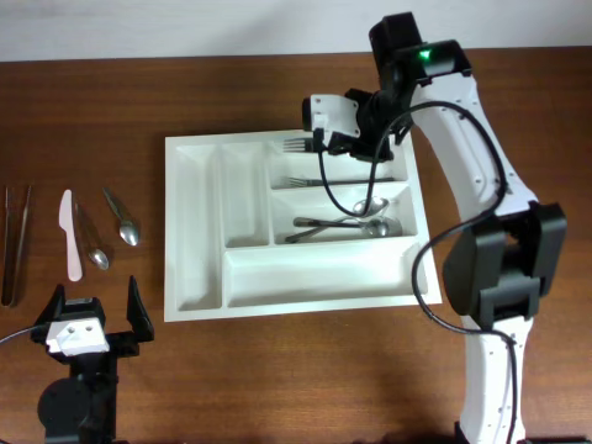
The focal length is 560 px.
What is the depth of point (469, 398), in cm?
67.6
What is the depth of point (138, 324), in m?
0.726
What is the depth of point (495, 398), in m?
0.633
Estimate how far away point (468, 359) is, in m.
0.655
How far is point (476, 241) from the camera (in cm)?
51.9
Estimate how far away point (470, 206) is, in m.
0.557
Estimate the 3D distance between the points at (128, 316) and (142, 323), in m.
0.025
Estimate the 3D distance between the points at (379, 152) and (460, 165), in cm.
22.7
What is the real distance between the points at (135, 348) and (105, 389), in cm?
6.6
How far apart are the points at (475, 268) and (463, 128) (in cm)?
14.8
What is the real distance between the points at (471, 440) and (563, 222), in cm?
30.2
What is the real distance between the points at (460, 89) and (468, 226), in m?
0.169
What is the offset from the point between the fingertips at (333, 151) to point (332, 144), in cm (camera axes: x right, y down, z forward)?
-0.5, -0.6, -2.5
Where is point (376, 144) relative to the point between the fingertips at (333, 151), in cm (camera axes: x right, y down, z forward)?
5.2, 0.2, -8.9
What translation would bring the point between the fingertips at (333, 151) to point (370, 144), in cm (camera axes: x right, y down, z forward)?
4.2, 0.3, -9.4
